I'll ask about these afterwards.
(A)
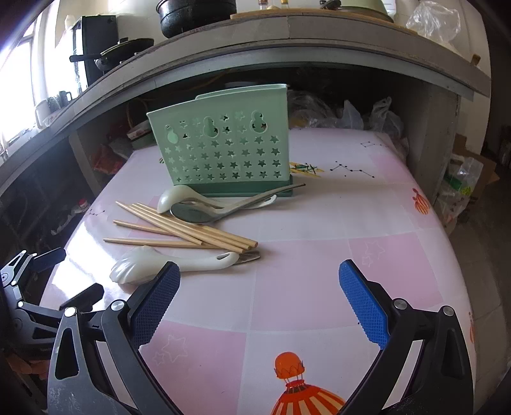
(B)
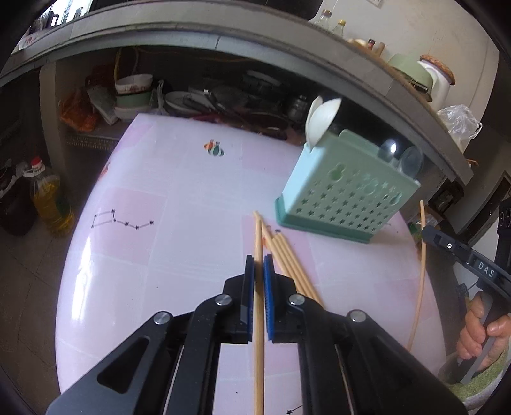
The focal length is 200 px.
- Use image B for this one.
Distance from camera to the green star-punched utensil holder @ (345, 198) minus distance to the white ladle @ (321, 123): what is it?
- 2.6 in
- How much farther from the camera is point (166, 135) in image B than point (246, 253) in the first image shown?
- 4.9 in
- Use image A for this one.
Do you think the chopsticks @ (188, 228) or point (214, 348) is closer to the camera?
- point (214, 348)
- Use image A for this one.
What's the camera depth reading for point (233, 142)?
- 8.7 in
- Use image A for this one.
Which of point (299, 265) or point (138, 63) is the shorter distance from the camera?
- point (299, 265)
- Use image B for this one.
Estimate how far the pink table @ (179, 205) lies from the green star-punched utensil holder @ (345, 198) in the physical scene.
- 8.3 in
